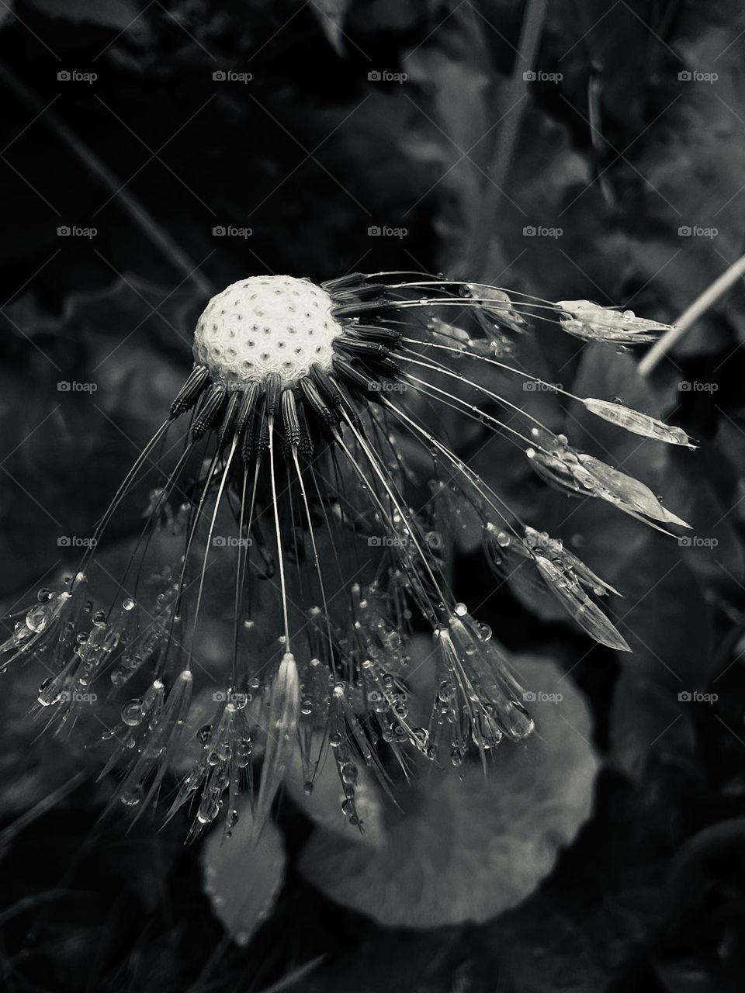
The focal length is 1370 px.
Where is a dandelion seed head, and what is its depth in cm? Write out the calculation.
Location: (303, 541)
Endpoints: (114, 794), (561, 303)
Size in pixels = sqrt((561 - 114)^2 + (794 - 303)^2) = 664 px
Physical size ≈ 4.5 cm
Depth = focal length * physical size / size in pixels = 1370 * 4.5 / 664 = 9.3 cm
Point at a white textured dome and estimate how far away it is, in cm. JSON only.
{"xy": [265, 330], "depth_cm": 8.1}
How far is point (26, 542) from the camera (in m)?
0.103
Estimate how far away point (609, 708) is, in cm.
10.5
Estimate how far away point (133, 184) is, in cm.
10.2
